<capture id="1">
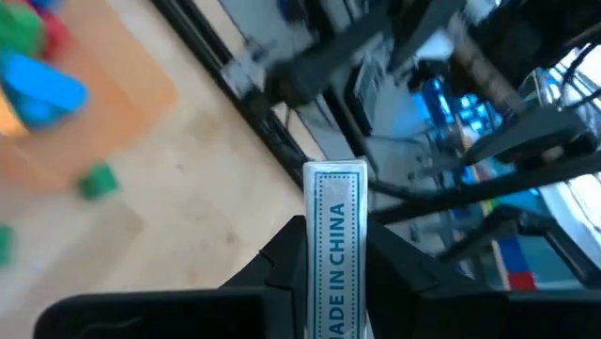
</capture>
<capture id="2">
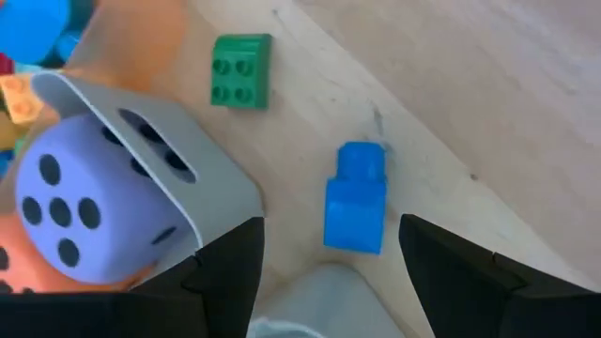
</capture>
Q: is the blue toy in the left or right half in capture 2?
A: left
